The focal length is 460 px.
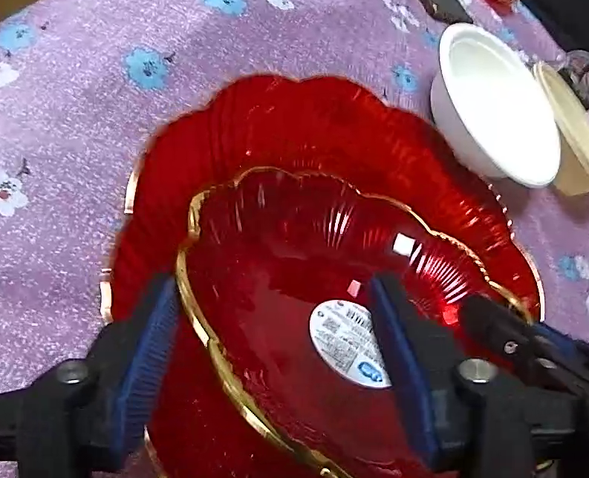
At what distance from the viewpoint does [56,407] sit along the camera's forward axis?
69mm

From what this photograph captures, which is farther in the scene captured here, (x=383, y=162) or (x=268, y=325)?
(x=383, y=162)

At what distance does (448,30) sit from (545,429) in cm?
29.0

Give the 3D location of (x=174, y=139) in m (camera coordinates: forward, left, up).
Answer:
(0.143, 0.039, 0.032)

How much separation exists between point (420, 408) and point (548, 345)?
0.109m

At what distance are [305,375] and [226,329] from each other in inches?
1.30

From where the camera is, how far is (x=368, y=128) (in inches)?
8.08

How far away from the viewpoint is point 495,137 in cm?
32.6

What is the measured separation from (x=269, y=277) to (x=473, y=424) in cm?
10.4

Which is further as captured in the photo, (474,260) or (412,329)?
(474,260)

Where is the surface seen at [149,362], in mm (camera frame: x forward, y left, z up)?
(89, 29, -26)

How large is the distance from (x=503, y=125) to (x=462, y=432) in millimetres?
316

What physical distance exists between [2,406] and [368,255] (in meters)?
0.151

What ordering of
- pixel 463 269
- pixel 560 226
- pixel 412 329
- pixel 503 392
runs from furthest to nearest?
pixel 560 226 → pixel 463 269 → pixel 412 329 → pixel 503 392

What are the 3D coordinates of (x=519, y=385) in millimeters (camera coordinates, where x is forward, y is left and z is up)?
(76, -42, -29)

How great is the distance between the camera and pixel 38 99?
0.520 ft

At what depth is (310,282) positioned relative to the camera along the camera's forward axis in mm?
173

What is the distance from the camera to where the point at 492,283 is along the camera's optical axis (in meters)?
0.212

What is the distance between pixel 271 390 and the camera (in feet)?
0.472

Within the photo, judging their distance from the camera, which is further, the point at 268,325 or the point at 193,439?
the point at 268,325

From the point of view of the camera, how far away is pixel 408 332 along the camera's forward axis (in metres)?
0.095

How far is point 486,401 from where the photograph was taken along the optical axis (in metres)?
0.072

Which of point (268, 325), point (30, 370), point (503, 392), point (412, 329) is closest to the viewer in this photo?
point (503, 392)
